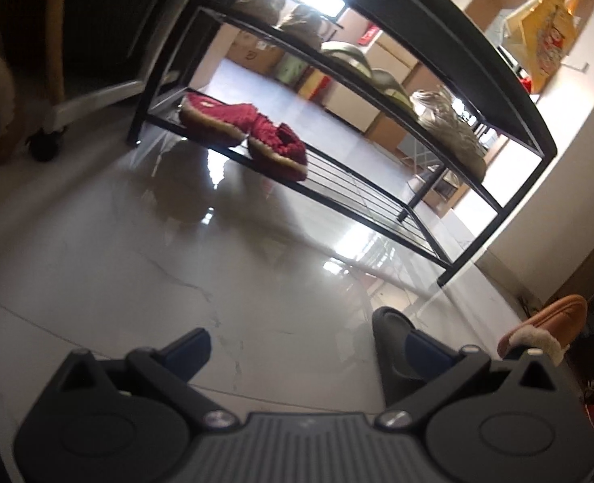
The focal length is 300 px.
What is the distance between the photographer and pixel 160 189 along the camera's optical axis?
37.5cm

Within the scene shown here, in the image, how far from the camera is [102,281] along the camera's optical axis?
22.7 centimetres

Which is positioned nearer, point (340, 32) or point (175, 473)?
point (175, 473)

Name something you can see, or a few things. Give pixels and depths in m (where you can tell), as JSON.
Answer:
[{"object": "black shoe rack", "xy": [385, 211]}, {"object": "glossy pale floor", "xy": [150, 268], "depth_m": 0.272}]

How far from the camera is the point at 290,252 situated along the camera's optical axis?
1.429 feet

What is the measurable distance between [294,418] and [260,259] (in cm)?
33.1

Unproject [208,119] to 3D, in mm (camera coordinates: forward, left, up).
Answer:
(408, 132, 182)

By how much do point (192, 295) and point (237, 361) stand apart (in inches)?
3.09

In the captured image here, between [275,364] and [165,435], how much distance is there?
0.771ft

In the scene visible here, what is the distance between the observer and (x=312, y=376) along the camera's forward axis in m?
0.28

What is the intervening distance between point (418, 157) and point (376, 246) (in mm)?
2470

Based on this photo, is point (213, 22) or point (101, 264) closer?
point (101, 264)

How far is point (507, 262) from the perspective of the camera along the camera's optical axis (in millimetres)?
1270

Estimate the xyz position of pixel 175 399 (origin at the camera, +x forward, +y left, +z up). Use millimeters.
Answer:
(63, 31, -39)

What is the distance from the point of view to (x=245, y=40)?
222.4 centimetres

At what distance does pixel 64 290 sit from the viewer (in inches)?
7.68

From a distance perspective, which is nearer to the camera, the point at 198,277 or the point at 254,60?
the point at 198,277

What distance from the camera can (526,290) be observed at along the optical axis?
1424mm
